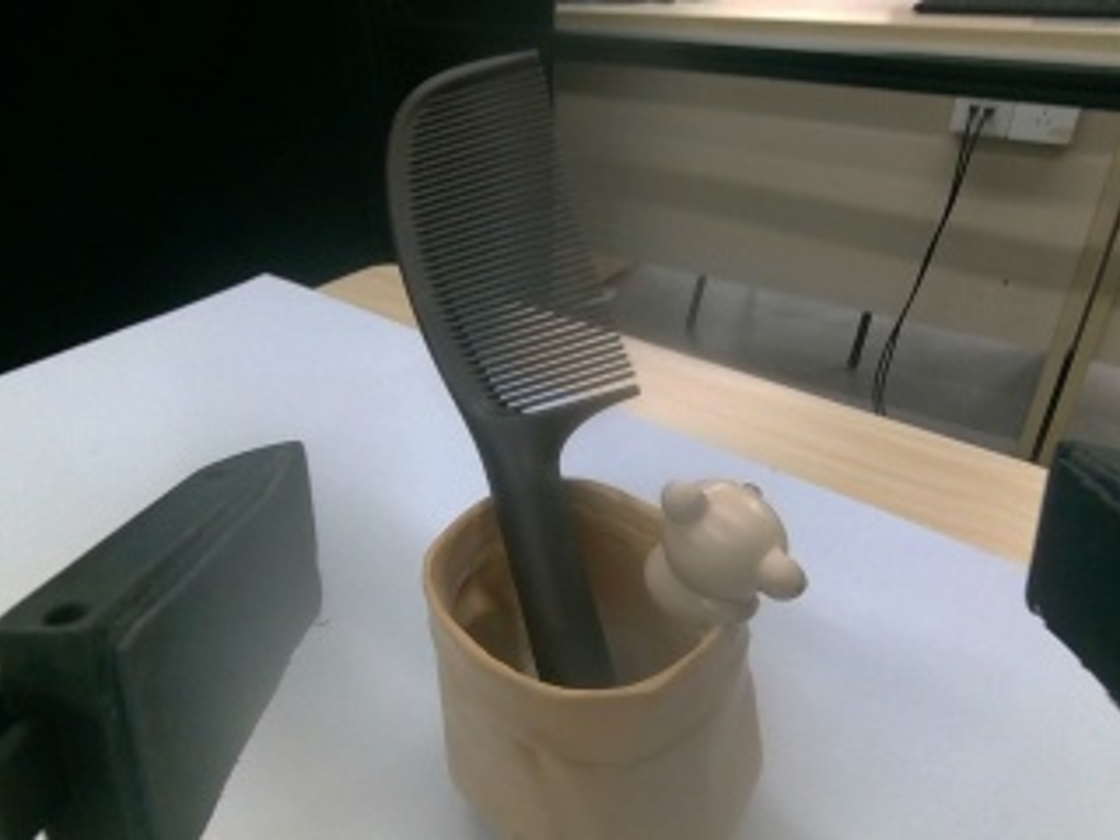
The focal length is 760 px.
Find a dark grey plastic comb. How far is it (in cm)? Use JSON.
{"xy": [488, 243], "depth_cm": 20.7}
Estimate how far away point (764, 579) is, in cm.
15.3
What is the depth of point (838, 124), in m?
1.30
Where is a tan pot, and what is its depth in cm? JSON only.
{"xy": [624, 761], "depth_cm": 15.5}
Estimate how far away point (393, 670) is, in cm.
24.9
